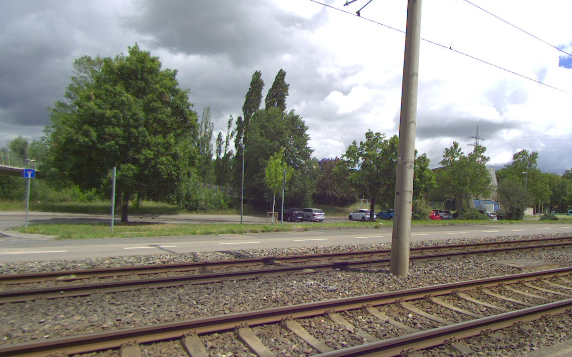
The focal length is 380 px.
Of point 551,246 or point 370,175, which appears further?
point 370,175

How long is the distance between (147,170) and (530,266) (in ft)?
68.2

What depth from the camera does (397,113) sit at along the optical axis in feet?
23.8

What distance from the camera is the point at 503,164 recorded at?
6308cm

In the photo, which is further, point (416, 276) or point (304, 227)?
point (304, 227)

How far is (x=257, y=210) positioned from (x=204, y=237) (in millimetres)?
31834

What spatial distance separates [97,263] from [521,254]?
1037cm

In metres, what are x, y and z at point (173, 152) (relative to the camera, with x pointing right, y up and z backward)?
(-6.93, 1.51, -24.38)

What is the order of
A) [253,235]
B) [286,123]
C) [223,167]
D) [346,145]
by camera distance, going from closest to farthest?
[253,235] < [346,145] < [286,123] < [223,167]

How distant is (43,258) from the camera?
909 centimetres

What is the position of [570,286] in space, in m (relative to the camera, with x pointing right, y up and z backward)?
(5.43, -1.98, -6.70)

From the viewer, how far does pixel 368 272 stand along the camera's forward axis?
278 inches

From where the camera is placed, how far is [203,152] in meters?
66.3

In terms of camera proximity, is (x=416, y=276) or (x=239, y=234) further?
(x=239, y=234)

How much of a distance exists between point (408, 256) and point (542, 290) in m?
2.91

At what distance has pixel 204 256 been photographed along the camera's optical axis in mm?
8841

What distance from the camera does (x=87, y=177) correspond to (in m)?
23.6

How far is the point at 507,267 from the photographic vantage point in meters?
8.18

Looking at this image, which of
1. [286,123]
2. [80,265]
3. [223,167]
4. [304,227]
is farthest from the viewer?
[223,167]

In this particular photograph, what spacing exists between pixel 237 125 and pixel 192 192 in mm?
26057

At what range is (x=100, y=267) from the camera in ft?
23.6

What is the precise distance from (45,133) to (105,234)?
21.8 meters

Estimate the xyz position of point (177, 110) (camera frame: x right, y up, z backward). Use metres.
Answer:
(-7.25, 4.39, -26.73)
